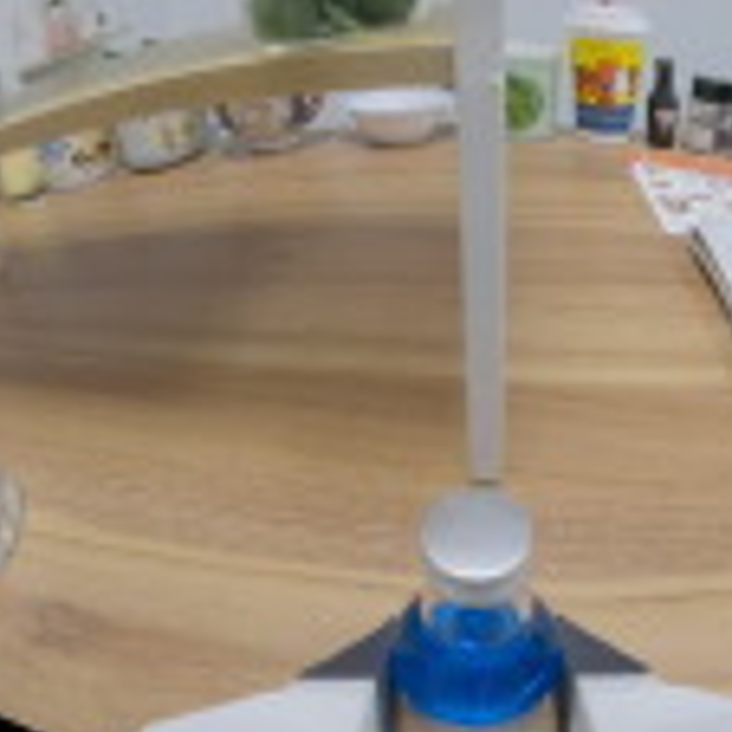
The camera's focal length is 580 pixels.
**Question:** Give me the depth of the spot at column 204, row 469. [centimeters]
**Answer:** 24.2 centimeters

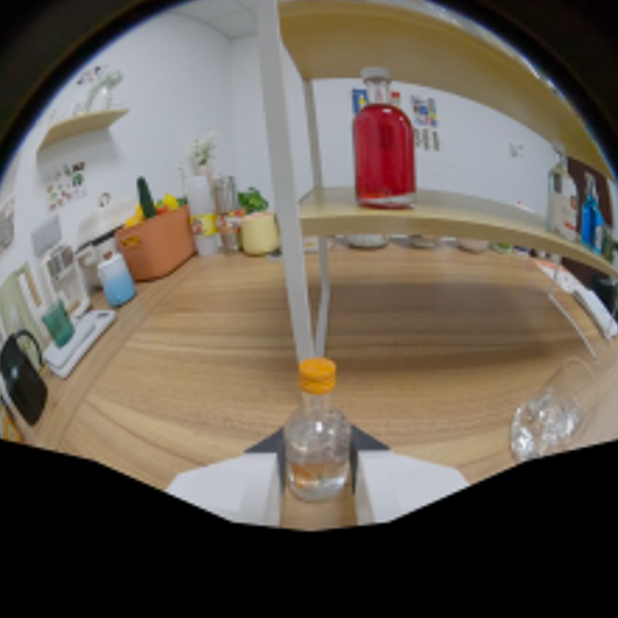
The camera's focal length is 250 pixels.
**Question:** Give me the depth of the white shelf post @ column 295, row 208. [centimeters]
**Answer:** 11.7 centimeters

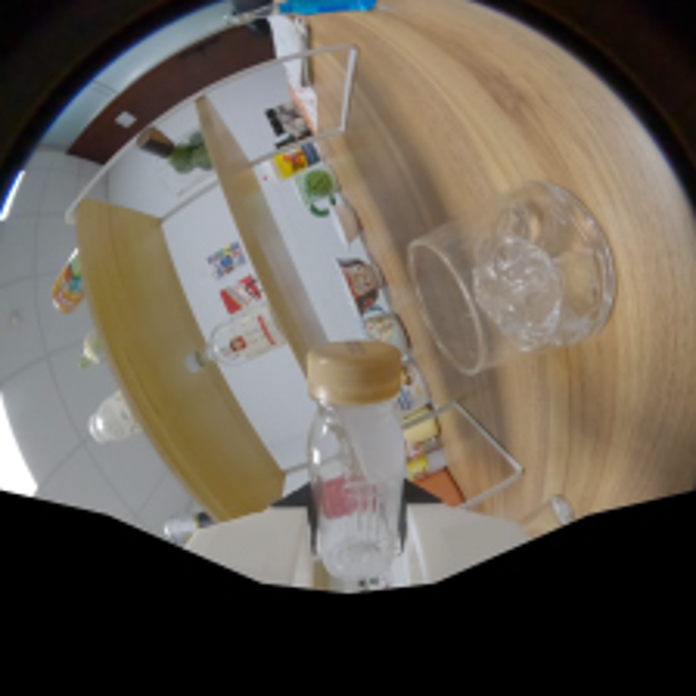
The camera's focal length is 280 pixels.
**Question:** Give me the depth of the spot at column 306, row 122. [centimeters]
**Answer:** 49.1 centimeters

